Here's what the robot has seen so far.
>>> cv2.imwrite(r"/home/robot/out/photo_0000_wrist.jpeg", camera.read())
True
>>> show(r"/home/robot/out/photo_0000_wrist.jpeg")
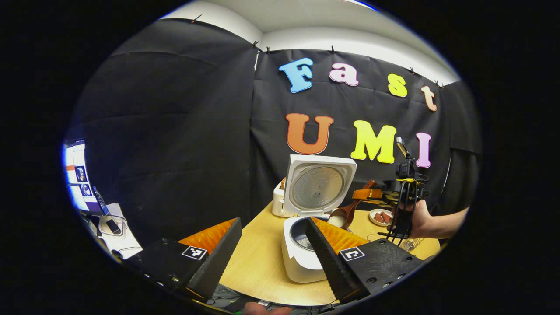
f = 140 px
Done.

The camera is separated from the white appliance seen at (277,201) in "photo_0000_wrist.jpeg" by 638 millimetres.
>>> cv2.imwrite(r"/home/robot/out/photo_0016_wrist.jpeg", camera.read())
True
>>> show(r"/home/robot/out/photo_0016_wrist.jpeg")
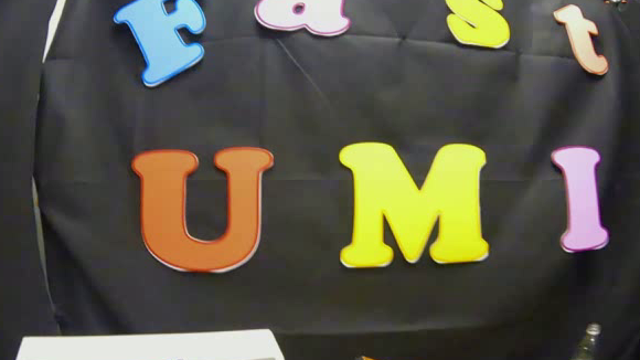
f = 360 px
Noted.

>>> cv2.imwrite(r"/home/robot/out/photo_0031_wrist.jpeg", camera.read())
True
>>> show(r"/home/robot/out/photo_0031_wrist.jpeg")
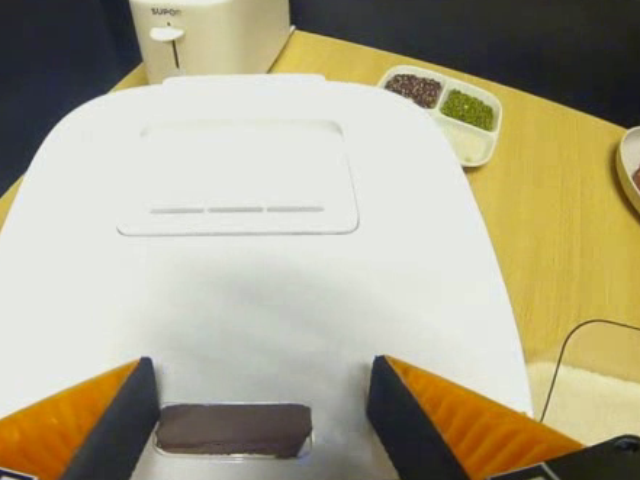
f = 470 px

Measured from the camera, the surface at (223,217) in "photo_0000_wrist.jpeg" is 800 millimetres away.
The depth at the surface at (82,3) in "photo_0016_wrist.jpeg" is 703 millimetres.
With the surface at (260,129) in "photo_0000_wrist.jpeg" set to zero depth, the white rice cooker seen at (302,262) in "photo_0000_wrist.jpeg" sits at -707 millimetres.
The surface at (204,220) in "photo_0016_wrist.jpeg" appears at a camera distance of 709 millimetres.
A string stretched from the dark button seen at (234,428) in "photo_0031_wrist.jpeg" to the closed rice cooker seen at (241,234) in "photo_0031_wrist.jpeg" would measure 81 millimetres.
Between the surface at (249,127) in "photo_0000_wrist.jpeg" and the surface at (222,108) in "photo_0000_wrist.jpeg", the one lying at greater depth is the surface at (249,127) in "photo_0000_wrist.jpeg".
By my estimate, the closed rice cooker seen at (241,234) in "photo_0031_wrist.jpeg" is 174 millimetres from the camera.
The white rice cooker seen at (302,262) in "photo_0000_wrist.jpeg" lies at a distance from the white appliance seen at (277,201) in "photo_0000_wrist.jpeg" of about 422 millimetres.
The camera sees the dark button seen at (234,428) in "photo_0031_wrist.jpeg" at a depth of 134 millimetres.
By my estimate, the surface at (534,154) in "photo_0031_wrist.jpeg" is 474 millimetres from the camera.
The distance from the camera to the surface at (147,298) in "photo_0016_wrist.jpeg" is 668 millimetres.
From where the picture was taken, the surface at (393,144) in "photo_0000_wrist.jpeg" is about 712 millimetres away.
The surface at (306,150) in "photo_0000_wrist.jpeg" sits 896 millimetres from the camera.
